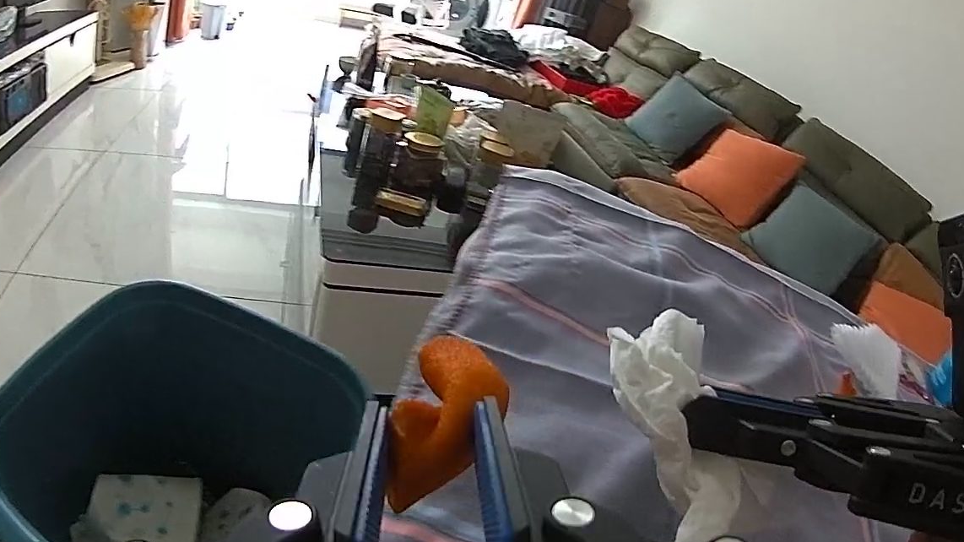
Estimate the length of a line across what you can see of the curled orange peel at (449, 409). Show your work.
Real span ≈ 5.0 cm
Opposite edges: (401, 511), (479, 347)
Span in pixels = √((479 - 401)² + (511 - 347)²) = 182 px
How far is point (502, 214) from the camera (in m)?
0.394
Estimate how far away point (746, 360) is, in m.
0.316
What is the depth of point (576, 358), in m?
0.263
